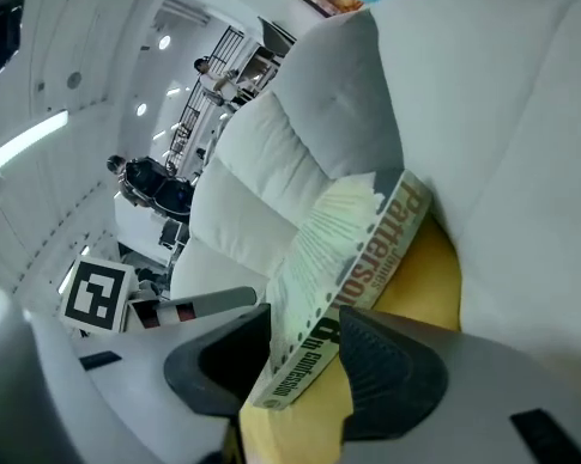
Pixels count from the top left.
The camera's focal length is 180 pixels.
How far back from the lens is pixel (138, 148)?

about 501.0 cm

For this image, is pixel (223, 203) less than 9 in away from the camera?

no

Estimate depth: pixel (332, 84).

about 20.4 cm

